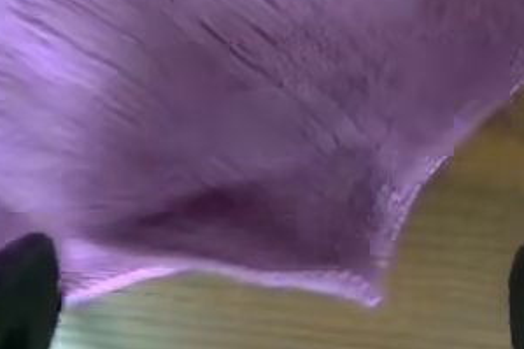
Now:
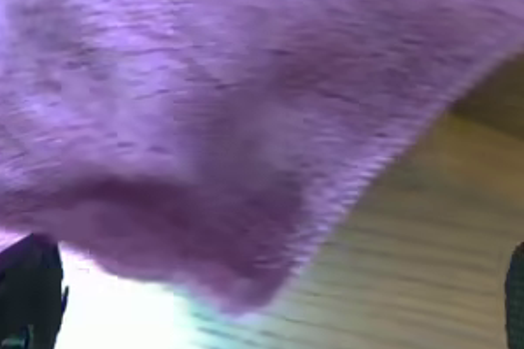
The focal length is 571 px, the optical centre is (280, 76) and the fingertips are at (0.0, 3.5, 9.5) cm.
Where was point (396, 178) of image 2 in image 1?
[436, 179]
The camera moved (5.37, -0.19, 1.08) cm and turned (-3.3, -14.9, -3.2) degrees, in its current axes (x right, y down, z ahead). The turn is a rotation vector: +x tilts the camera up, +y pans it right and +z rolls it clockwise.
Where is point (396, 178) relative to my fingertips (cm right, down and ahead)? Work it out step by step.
In image 1: (436, 179)
Lens distortion: small
Corrected for the turn = (436, 179) rotated by (3.3, 14.9, 3.2) degrees = (603, 169)
Disparity in x = 603 − 396 = 207 px
Pixels from centre = 603 − 280 = 323 px
Depth = (focal length × move right − pixels from centre × move ahead) / disparity = (571 × 5.37 − 323 × 1.08) / 207 = (3066.27 − 348.84) / 207 = 2717.43 / 207 = 13.1 cm
Right of the camera = (x − centre x) × depth / focal length = (396 − 280) × 13.1 / 571 = 2.7 cm
Down from the camera = (y − centre y) × depth / focal length = (178 − 76) × 13.1 / 571 = 2.3 cm
From the fingertips = (right, down, depth) − fingertips = (2.7, 2.3, 13.1) − (0.0, 3.5, 9.5) = (2.7, -1.2, 3.6) cm
Would closing now pinch that exact spot? no
